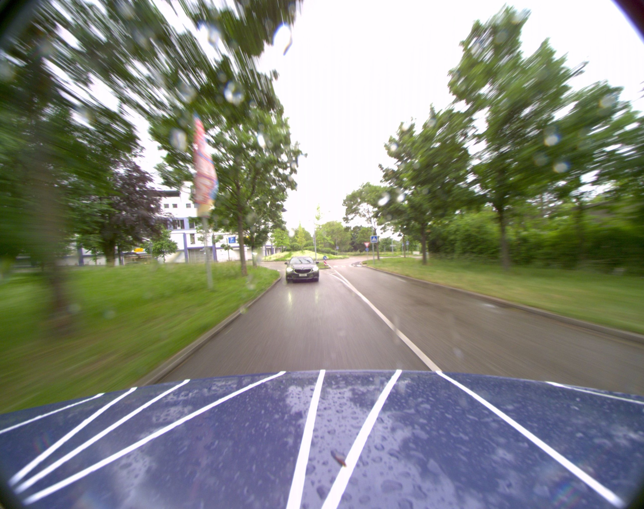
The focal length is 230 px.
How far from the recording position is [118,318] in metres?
5.25

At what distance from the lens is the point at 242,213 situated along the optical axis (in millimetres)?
14609

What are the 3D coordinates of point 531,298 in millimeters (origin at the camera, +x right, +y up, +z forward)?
(5684, -1128, 6166)

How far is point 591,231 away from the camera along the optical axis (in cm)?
1285

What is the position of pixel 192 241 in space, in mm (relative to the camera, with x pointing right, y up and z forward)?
(-35798, 4117, 62160)

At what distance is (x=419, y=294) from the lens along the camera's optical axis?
852 cm

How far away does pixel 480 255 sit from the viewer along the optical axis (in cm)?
2008

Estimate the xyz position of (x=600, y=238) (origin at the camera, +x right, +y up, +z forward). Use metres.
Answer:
(15.10, 1.01, 12.30)

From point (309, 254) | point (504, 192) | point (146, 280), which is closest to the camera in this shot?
point (504, 192)

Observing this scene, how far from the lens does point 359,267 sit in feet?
84.7

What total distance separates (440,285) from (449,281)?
522 millimetres

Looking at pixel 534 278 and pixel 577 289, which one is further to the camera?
pixel 534 278

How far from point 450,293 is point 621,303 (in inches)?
152

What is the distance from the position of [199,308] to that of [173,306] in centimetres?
115

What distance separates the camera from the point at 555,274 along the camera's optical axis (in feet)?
29.4

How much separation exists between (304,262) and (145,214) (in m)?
19.0

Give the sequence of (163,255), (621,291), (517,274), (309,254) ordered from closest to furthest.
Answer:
(621,291) < (517,274) < (309,254) < (163,255)

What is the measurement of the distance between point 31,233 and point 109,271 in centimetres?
791

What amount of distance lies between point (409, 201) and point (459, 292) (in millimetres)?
7787

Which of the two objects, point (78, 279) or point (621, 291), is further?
point (78, 279)

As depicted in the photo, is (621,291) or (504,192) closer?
(621,291)

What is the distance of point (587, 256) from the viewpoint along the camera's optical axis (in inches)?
510

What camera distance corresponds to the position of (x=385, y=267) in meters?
19.6
